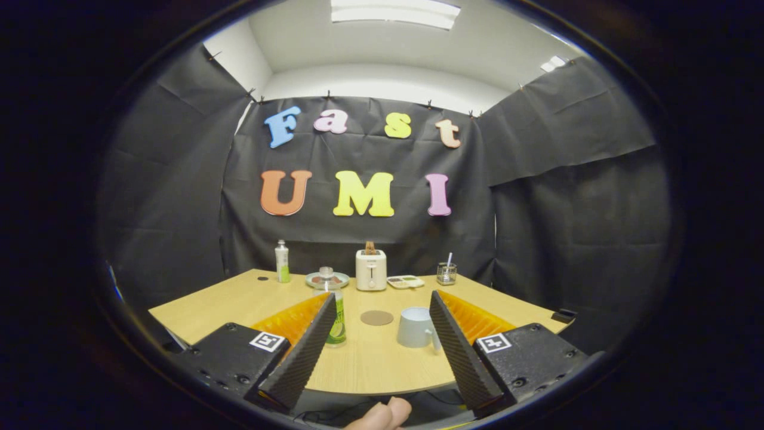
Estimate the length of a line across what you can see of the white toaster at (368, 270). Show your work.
Real span ≈ 12.4 cm
Endpoints: (356, 270), (386, 270)
Apparent span = 386 - 356 = 30 px
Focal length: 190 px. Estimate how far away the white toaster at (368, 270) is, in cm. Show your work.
Depth = focal length * real span / apparent span = 190 * 12.4 / 30 = 78.5 cm
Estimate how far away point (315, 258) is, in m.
0.97
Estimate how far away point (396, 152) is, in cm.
113.8
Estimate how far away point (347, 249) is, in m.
1.01
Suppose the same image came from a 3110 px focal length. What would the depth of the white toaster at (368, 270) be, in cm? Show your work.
Depth = focal length * real span / apparent span = 3110 * 12.4 / 30 = 1285.5 cm
